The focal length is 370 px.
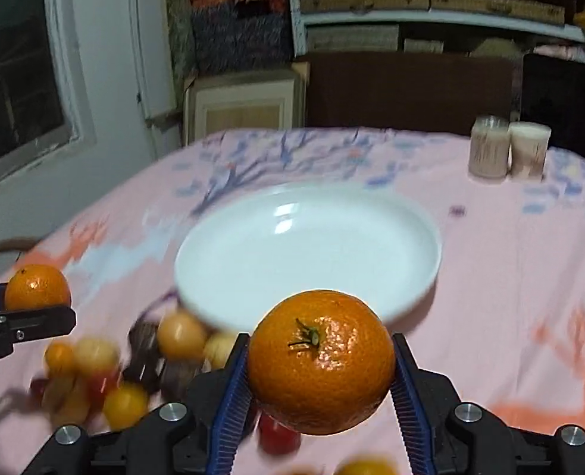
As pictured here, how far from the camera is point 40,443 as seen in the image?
20.7cm

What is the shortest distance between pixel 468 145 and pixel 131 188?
25.28 inches

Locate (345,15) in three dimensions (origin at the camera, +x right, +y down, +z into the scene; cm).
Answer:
(19.7, -90.9, 129.2)

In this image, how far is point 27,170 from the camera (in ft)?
3.733

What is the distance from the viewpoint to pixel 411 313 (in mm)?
301

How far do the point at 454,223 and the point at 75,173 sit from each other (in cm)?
146.7

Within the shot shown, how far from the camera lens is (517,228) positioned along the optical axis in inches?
15.31

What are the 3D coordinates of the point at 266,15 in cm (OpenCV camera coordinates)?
(-14.1, -103.7, 149.0)

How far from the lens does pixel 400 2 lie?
1.160m

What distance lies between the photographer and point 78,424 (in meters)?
0.222

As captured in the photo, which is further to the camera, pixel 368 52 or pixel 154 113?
pixel 154 113

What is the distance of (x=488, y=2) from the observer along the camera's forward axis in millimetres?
1012

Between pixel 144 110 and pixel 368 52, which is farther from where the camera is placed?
pixel 144 110

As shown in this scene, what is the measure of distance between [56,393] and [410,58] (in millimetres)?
1465

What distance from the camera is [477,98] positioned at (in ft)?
3.939

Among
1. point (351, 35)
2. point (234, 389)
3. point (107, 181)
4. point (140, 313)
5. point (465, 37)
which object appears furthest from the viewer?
point (107, 181)

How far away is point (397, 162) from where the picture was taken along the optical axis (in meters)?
0.598

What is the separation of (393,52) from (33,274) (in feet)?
4.708

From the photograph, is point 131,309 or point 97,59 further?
point 97,59

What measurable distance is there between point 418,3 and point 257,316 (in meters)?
1.363

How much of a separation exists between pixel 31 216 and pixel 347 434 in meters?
1.453

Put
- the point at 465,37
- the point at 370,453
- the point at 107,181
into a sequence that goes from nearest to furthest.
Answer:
the point at 370,453 → the point at 465,37 → the point at 107,181

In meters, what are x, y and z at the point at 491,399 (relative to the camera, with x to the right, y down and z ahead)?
(0.137, 0.112, 0.209)
